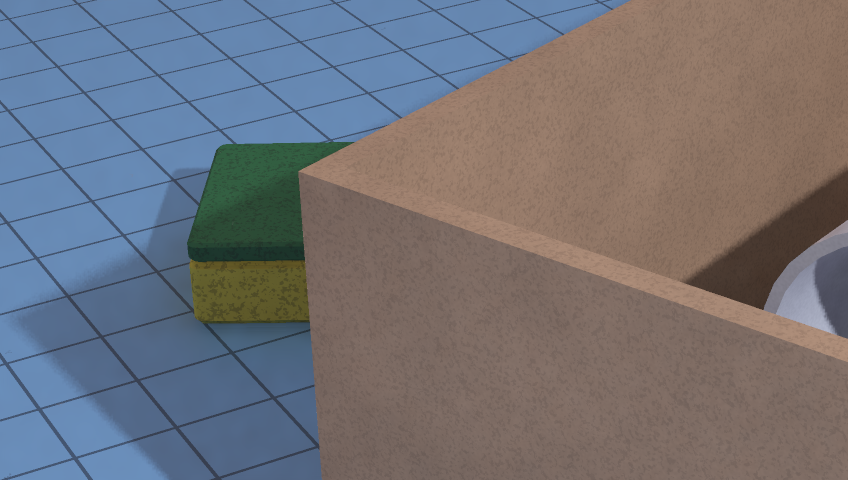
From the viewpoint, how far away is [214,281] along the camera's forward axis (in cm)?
62.7

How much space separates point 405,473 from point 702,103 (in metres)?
0.139

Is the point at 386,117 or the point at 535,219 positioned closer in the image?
the point at 535,219

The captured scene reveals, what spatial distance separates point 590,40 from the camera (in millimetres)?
500

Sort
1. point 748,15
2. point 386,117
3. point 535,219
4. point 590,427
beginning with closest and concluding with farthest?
point 590,427
point 535,219
point 748,15
point 386,117

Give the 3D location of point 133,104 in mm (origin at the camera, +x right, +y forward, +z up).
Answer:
(-102, 779, 48)

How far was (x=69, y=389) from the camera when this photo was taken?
607 mm

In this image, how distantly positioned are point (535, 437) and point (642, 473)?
1.00 inches

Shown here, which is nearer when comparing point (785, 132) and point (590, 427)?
point (590, 427)

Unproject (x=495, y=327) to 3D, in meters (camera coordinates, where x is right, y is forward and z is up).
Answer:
(0.014, 0.424, -0.017)

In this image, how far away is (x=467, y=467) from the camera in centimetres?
44.5

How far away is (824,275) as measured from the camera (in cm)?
48.6

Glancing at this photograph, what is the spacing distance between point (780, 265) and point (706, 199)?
50 millimetres

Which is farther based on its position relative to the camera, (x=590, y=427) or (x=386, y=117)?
(x=386, y=117)

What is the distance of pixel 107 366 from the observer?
617 mm

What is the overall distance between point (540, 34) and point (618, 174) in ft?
0.992

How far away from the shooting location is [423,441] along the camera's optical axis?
0.451 meters

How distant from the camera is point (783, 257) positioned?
0.600 meters

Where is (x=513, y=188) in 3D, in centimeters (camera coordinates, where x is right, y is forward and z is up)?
(2.0, 49.3, 1.1)

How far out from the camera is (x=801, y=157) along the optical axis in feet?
1.942

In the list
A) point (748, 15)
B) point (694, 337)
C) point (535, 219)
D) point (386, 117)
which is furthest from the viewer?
point (386, 117)

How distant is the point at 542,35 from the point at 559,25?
11 millimetres

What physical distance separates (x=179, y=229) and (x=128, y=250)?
19 millimetres
